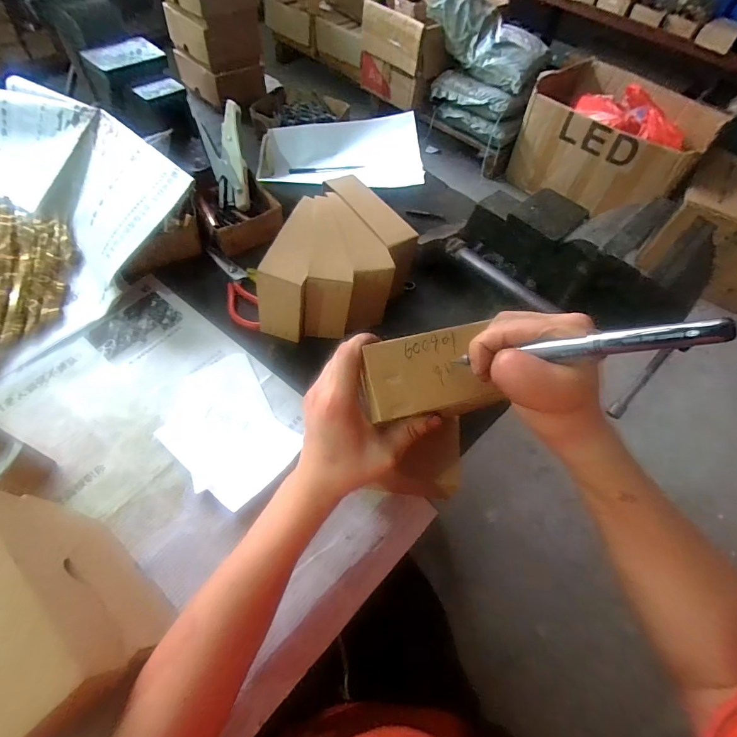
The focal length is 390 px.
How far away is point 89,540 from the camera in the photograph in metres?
0.351

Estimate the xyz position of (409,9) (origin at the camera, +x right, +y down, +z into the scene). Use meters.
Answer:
(0.171, -1.512, 1.657)

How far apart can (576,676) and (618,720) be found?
9.2 centimetres

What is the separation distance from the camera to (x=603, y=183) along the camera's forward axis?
5.032 ft

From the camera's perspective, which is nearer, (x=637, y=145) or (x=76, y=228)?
(x=76, y=228)

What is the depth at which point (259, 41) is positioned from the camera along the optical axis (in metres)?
0.803

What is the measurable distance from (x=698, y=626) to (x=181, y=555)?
0.440m

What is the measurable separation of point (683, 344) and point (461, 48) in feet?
6.531

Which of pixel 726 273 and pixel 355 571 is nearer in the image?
pixel 355 571

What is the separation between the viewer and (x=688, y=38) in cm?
140.4

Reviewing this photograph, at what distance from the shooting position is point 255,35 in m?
0.794

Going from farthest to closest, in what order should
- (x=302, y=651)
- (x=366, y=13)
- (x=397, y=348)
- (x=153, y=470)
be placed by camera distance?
(x=366, y=13)
(x=153, y=470)
(x=302, y=651)
(x=397, y=348)

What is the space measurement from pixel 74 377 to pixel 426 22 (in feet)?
6.390

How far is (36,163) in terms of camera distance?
67.1 cm

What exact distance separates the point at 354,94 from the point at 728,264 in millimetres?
1901

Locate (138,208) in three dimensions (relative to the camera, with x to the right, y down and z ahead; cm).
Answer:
(-31.7, -22.0, 54.3)

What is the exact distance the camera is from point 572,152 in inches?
61.80

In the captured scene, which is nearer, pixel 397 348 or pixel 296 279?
pixel 397 348

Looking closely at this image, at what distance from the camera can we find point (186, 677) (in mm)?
257

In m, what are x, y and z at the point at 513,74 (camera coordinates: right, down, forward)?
(0.589, -1.200, 1.605)

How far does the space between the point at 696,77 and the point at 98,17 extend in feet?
6.567

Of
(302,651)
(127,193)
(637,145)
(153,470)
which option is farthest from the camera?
(637,145)

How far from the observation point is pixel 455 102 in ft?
5.894
